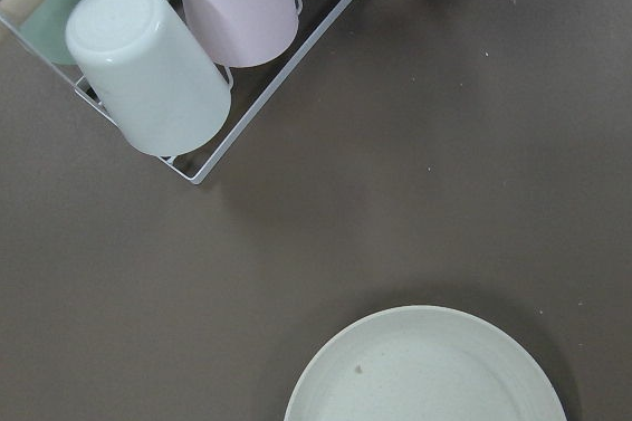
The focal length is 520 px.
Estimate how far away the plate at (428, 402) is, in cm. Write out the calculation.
Physical size ≈ 18.6 cm
Edge pixels: (291, 395), (556, 395)
Size in pixels = 556 - 291 = 265 px
Depth = focal length * physical size / size in pixels = 520 * 18.6 / 265 = 36.5 cm
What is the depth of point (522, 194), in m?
0.412
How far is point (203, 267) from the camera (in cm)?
41.0
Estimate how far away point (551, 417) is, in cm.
36.7
